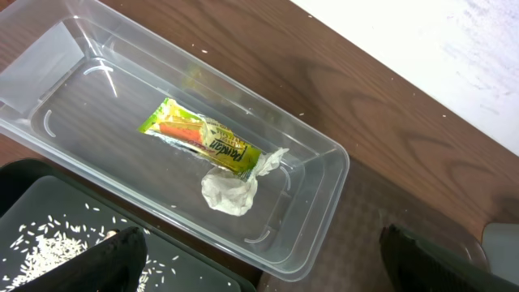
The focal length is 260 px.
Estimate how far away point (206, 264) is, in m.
0.290
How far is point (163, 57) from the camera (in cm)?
26.0
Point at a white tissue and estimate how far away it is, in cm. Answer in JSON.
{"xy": [228, 191], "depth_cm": 28.4}
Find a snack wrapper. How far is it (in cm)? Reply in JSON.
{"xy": [184, 128], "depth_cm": 30.2}
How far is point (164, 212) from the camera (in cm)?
26.9
